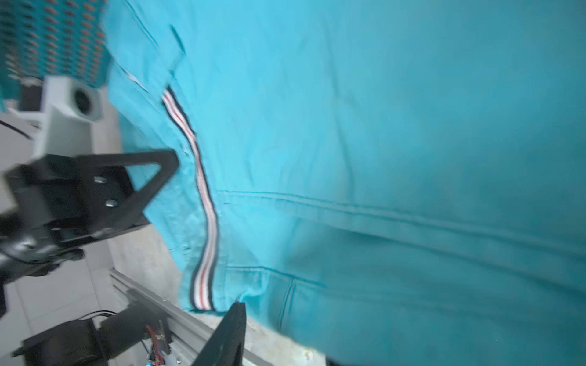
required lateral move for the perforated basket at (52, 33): left
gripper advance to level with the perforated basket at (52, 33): 186 mm
